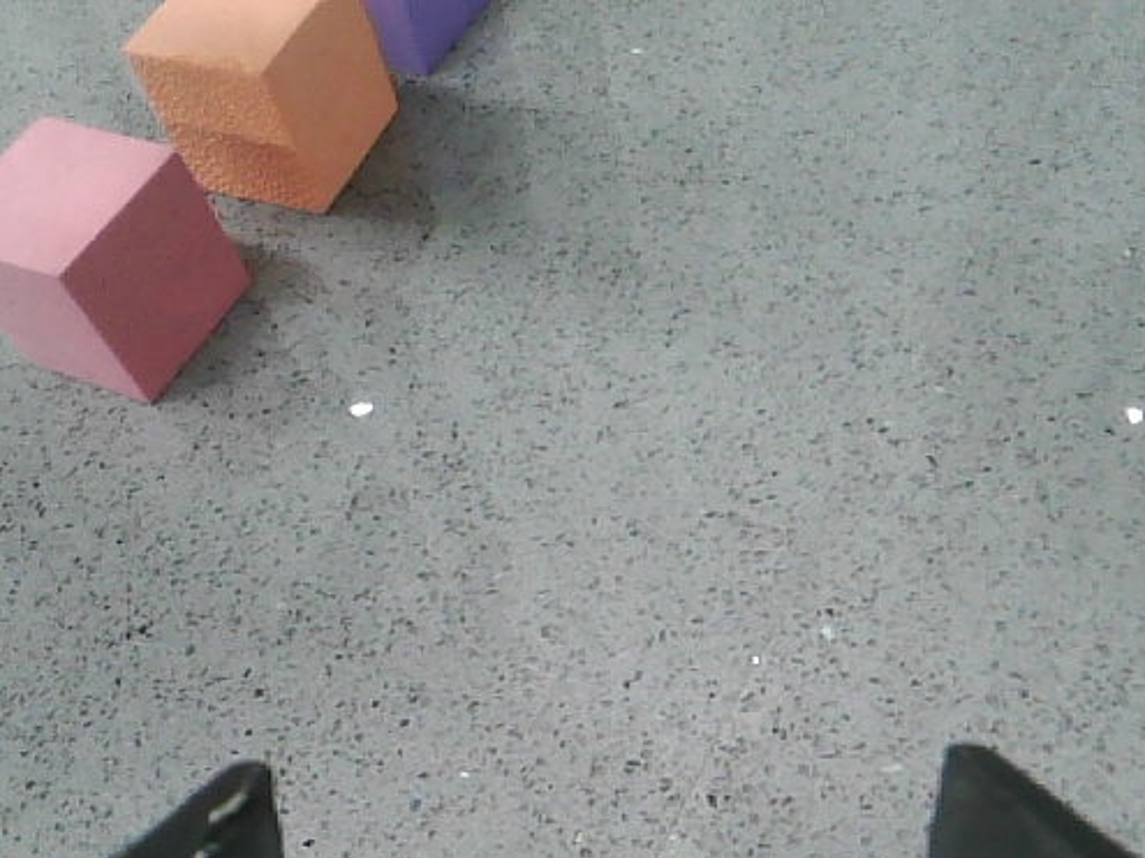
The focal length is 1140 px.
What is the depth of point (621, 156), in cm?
42.0
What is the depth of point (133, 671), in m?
0.328
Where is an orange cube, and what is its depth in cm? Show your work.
Position in the image: (271, 95)
Opposite edges: (153, 106), (396, 106)
Size in the image = 396 - 153 = 243 px
Physical size: about 8.7 cm
Distance from the camera = focal length * physical size / size in the image = 1140 * 8.7 / 243 = 40.8 cm
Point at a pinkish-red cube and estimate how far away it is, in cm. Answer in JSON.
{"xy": [89, 257], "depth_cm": 34.2}
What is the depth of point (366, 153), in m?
0.436
